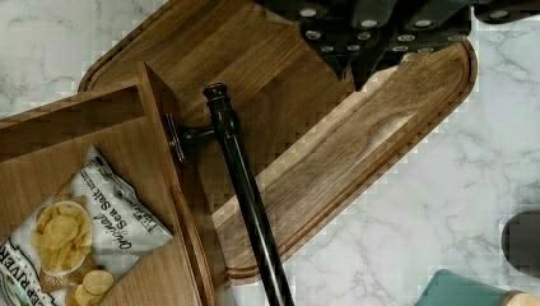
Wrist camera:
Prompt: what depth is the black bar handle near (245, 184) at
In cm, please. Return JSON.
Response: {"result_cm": 36.4}

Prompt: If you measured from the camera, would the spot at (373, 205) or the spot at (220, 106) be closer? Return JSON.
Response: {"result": "spot at (220, 106)"}

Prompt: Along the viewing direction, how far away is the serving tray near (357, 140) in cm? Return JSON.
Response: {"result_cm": 43.4}

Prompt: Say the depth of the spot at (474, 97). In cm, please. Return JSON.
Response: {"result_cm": 44.4}

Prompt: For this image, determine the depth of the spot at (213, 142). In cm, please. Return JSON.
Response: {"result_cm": 43.5}

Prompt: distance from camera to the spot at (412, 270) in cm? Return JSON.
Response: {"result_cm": 42.5}

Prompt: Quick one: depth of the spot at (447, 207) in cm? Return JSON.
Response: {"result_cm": 43.2}

